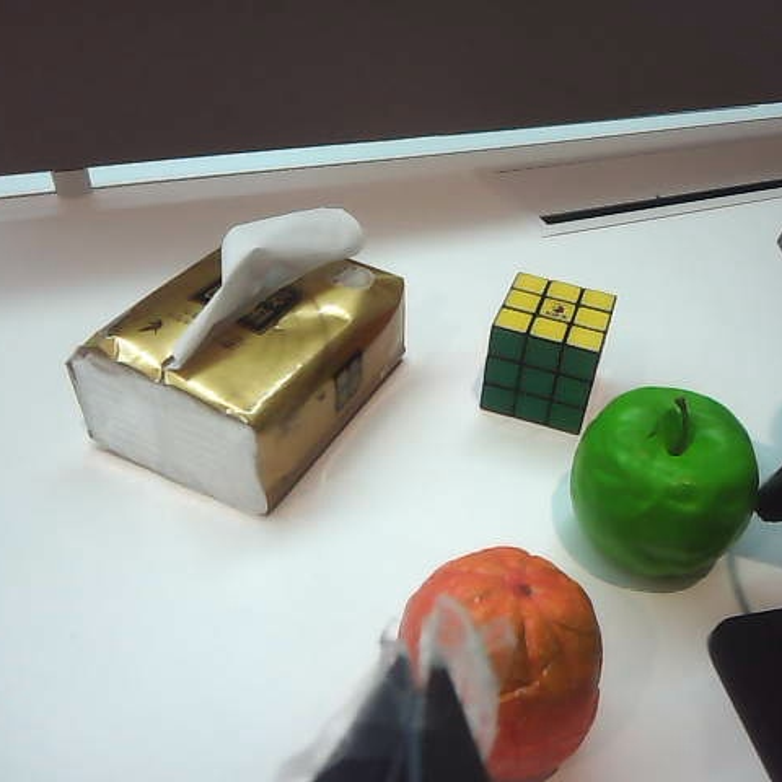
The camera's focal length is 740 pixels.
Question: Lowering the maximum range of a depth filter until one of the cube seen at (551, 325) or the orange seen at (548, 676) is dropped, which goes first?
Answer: the cube

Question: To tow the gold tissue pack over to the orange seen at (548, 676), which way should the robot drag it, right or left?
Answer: right

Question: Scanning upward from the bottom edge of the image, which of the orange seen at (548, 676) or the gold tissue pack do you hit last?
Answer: the gold tissue pack

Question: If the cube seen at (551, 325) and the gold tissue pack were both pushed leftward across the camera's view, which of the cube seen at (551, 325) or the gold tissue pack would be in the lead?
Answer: the gold tissue pack

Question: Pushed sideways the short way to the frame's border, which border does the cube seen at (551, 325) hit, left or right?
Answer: right

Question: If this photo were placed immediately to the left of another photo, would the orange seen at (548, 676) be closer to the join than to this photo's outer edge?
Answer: yes

